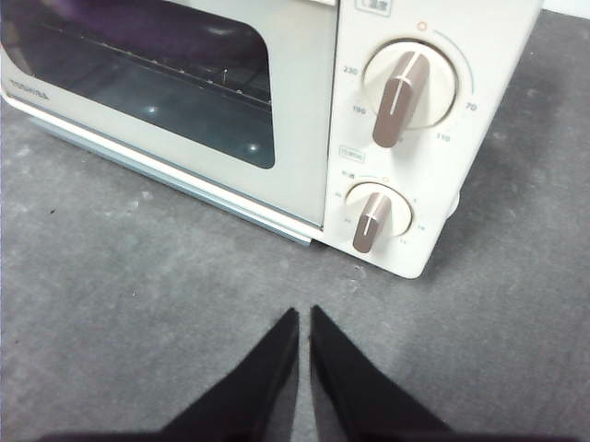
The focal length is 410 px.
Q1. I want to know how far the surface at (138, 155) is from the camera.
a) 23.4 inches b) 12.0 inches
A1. b

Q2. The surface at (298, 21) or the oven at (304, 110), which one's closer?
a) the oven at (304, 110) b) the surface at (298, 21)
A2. b

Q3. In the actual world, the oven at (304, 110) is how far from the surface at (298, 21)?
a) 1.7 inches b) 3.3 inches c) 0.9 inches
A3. a

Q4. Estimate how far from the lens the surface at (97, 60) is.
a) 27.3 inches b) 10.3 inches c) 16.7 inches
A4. b

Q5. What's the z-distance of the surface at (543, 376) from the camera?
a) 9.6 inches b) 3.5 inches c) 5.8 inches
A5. a

